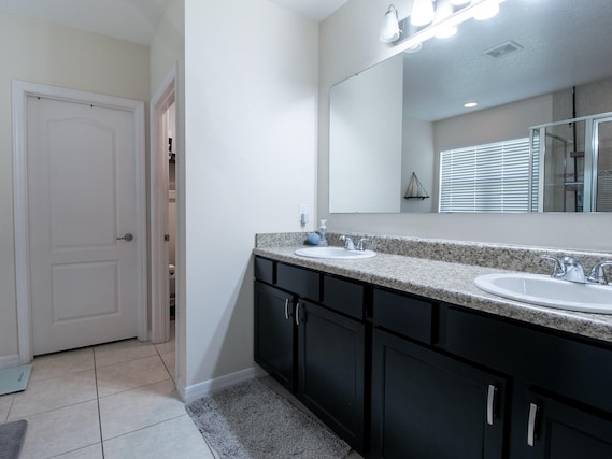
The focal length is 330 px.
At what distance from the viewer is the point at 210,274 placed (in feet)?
6.37

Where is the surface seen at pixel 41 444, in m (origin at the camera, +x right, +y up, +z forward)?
(-1.26, -1.03, 1.50)

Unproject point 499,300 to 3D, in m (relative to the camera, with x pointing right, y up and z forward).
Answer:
(0.53, -0.19, 0.91)

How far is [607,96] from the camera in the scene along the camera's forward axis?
121cm

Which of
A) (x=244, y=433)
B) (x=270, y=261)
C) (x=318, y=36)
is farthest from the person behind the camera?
(x=318, y=36)

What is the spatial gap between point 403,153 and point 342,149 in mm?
486

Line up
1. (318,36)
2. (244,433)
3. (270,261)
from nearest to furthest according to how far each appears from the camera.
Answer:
1. (244,433)
2. (270,261)
3. (318,36)

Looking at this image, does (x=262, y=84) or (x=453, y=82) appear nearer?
(x=453, y=82)

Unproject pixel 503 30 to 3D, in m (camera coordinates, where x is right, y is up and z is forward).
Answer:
(0.85, 0.86, 1.45)

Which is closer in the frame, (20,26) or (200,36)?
(200,36)

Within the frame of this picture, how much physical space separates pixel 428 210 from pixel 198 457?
165 centimetres

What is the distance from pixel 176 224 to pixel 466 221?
5.29 ft

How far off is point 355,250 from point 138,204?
1.88m

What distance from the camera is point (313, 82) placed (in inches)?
93.9

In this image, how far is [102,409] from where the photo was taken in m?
1.79

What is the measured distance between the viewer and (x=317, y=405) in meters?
1.59

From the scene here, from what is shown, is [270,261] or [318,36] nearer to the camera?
[270,261]

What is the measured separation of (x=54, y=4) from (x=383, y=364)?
2949 millimetres

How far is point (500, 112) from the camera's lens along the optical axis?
1492 millimetres

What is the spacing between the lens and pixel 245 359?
6.95 ft

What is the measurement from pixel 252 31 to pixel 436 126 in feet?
4.23

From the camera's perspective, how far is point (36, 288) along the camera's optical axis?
2.36 m

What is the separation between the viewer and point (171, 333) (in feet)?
9.73
